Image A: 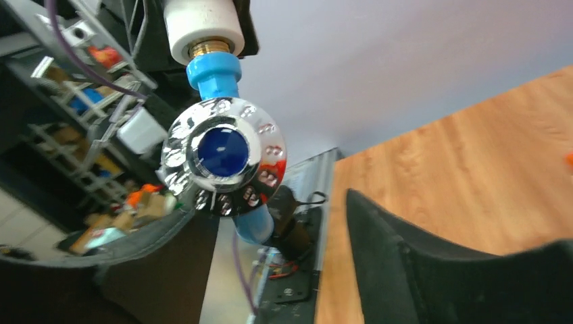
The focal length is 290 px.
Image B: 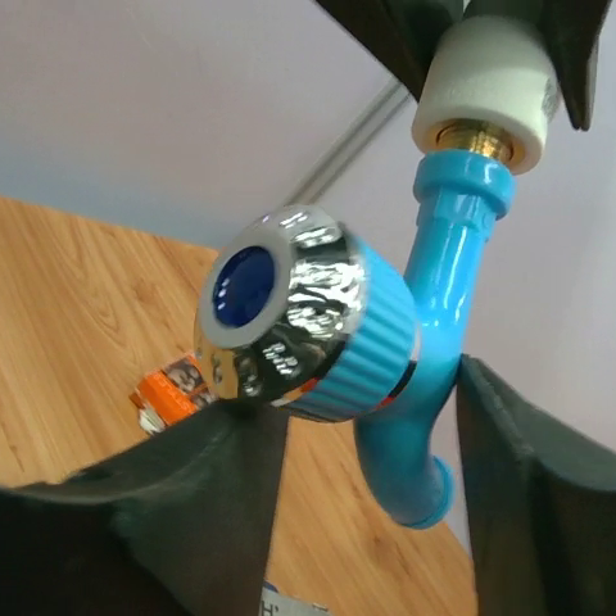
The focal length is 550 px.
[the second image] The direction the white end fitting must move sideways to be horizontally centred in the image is left.
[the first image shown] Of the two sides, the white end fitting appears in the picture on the left.
